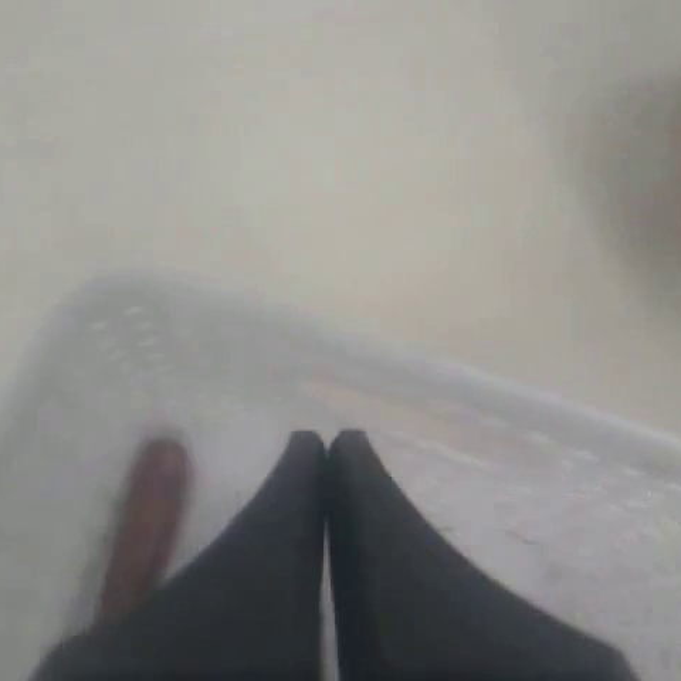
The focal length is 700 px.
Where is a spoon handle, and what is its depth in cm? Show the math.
Position in the image: (144, 518)
Opposite edges: (114, 524), (174, 544)
Apparent size = √((174 − 114)² + (544 − 524)²) = 63 px
Real size ≈ 1.9 cm
Depth = focal length × real size ÷ apparent size = 700 × 1.9 ÷ 63 = 21.1 cm
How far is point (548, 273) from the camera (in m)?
0.255
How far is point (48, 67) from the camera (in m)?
0.275
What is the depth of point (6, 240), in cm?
24.2
